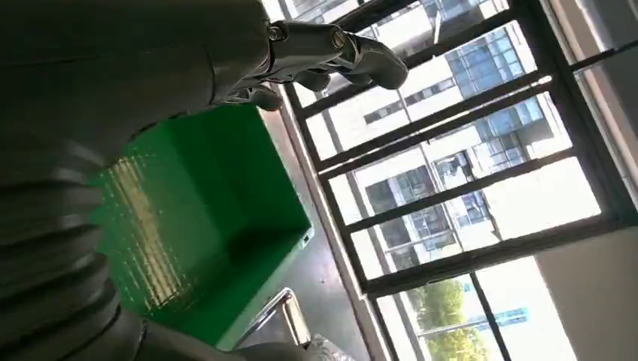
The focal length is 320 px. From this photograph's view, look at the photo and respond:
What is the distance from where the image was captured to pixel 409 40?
3110mm

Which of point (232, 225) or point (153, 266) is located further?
point (232, 225)

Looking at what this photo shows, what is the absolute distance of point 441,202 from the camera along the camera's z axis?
3.103m

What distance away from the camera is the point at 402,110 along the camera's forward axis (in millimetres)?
3162

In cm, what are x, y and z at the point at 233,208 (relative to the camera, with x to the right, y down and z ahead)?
(-16.5, 4.8, 58.6)

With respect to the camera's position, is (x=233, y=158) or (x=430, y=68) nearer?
(x=233, y=158)

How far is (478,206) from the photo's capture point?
9.916ft

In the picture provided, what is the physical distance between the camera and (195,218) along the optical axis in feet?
1.600

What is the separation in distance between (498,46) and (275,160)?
308.7 cm

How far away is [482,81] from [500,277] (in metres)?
1.817

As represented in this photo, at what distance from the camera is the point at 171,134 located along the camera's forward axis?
510mm

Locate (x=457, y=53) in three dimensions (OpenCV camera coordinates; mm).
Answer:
(1245, -1208, 2991)

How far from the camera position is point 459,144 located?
9.984 ft

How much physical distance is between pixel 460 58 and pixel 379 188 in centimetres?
143.7

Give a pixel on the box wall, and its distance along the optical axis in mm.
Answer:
(204,203), 521 mm

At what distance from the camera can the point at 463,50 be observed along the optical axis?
2.975 meters

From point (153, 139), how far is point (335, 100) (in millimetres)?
2972

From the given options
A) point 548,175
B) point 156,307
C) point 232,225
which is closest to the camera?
point 156,307
